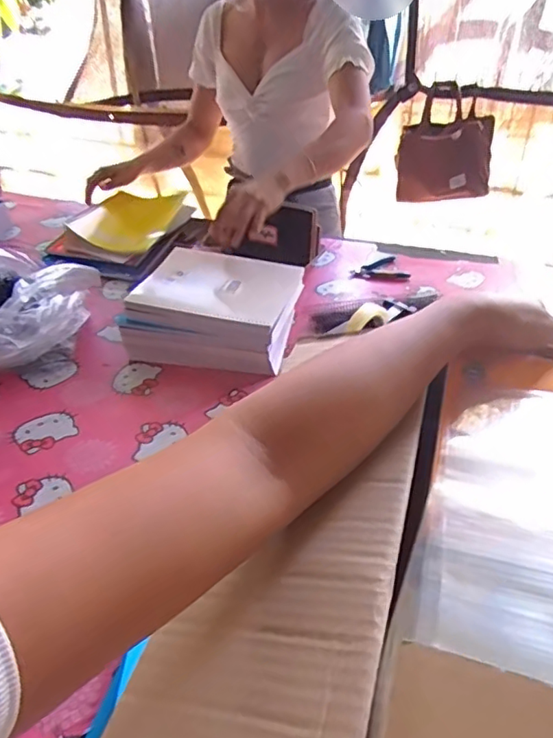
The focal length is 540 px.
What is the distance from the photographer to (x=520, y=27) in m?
1.65

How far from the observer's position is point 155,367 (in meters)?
0.90

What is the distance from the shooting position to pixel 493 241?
1.80 metres

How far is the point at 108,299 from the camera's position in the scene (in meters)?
1.11

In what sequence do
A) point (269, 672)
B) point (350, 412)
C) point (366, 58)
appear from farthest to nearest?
1. point (366, 58)
2. point (350, 412)
3. point (269, 672)

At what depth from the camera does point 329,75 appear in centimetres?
116.0

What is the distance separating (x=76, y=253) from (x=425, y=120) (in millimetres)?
1067

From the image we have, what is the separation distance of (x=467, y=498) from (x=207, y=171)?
2011mm

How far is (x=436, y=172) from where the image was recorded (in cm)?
162.2

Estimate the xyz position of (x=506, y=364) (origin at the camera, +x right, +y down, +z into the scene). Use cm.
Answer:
(18.4, -0.3, 43.0)

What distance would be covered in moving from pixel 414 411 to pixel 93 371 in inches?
25.72

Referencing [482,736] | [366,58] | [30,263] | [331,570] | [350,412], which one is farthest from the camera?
[366,58]

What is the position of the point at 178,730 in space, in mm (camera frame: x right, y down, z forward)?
(-47, 173, 252)

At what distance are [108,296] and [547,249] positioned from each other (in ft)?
4.55

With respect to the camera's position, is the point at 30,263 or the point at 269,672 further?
the point at 30,263

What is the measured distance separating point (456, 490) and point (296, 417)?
0.373 ft

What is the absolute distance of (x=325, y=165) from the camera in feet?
3.55

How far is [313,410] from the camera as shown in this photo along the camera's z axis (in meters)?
0.31

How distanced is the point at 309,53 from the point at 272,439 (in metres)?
1.12

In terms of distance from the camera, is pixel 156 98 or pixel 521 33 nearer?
pixel 521 33

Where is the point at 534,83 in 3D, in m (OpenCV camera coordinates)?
(0.734, -0.808, 1.579)

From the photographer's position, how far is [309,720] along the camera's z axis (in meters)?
0.23

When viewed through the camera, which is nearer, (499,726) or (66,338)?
(499,726)
